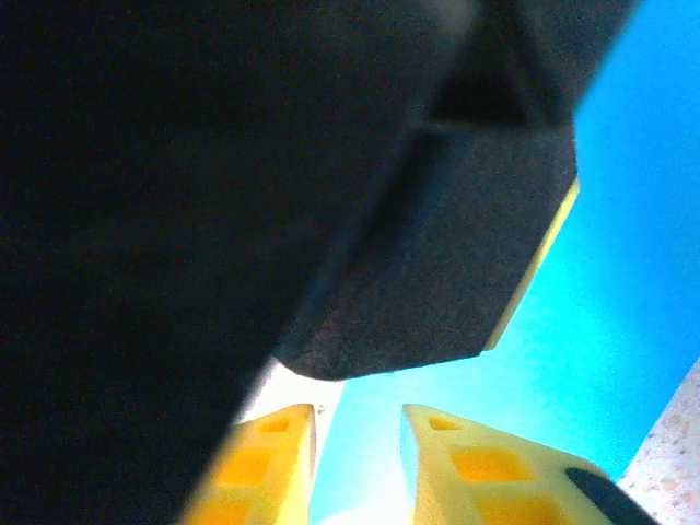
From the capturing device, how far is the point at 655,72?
129 millimetres

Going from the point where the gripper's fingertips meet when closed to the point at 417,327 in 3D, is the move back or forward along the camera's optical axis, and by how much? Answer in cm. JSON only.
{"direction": "back", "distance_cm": 3.5}

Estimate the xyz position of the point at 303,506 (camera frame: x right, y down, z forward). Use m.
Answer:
(-0.010, 0.047, 0.084)

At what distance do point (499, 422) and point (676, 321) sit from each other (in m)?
0.061

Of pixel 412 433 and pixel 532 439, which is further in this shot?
pixel 532 439

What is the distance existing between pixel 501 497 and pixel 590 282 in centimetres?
9.2

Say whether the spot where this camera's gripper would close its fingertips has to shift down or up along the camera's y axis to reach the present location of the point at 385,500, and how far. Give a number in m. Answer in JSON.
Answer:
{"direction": "down", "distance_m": 0.037}

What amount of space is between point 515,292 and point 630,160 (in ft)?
0.290

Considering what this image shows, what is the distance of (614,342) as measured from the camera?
0.128 metres

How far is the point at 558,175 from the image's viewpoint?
2.71 inches

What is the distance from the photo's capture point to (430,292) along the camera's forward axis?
58 millimetres

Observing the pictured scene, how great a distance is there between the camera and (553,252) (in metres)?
0.131

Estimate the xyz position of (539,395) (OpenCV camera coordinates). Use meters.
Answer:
(0.057, 0.039, 0.130)

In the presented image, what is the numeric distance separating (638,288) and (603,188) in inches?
1.26

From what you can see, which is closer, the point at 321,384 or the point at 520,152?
the point at 520,152

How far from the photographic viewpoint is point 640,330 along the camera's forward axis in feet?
0.420

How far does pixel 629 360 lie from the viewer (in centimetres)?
12.8

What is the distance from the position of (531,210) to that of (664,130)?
0.317ft

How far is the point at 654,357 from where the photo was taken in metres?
0.127

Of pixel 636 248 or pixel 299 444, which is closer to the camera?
pixel 299 444

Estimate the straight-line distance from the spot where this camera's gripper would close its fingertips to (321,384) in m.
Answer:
0.043

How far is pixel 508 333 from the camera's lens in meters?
0.131

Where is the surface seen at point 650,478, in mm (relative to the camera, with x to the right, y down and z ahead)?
(89, 63, 126)

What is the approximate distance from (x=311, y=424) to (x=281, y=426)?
11mm

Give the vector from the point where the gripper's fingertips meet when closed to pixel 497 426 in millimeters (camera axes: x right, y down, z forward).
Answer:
(43, 14, 37)
